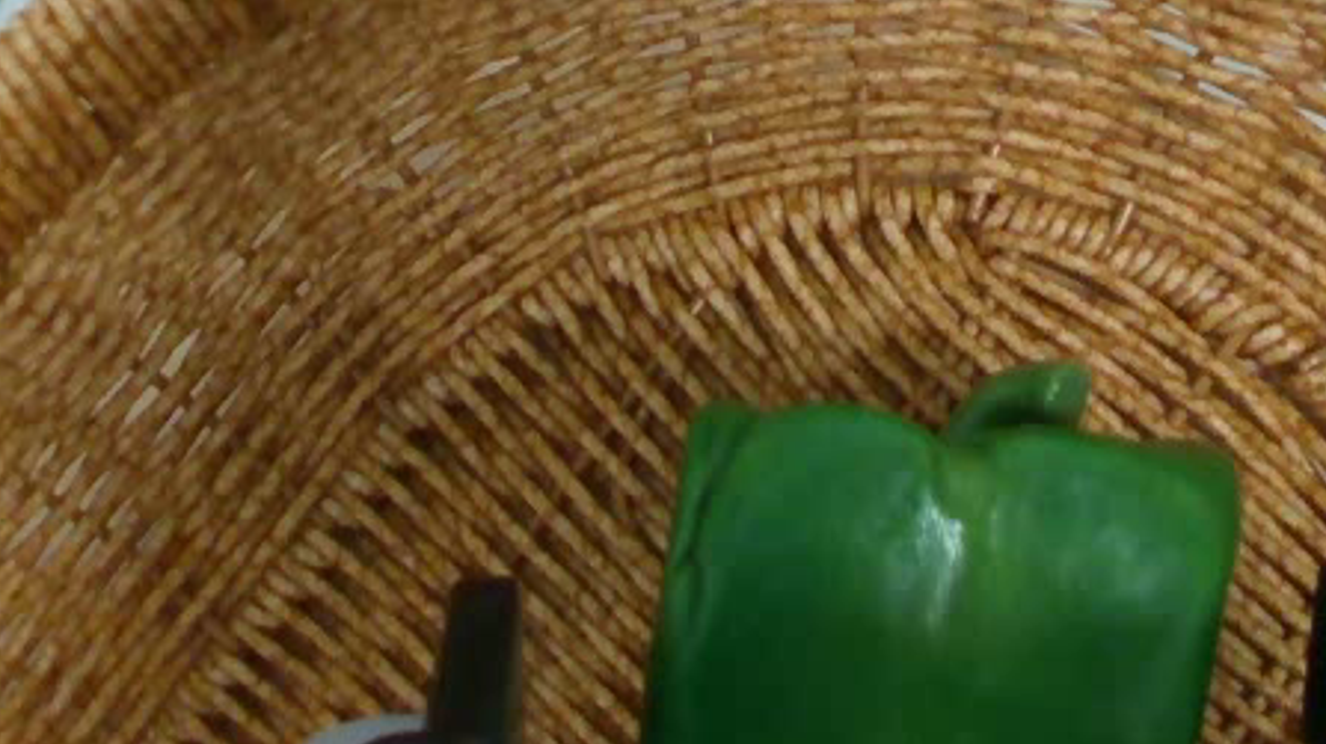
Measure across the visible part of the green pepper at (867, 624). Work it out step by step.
Physical span: about 5.7 cm
Endpoints: (663, 591), (1211, 680)
Span in pixels = sqrt((1211 - 663)^2 + (680 - 591)^2) = 555 px
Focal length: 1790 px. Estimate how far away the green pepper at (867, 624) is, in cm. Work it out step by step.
Distance from the camera = focal length * physical span / span in pixels = 1790 * 5.7 / 555 = 18.4 cm
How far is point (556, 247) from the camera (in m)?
0.255
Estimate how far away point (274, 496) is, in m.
0.258
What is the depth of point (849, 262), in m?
0.255
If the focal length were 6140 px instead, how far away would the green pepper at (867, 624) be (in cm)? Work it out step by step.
Distance from the camera = focal length * physical span / span in pixels = 6140 * 5.7 / 555 = 63.1 cm
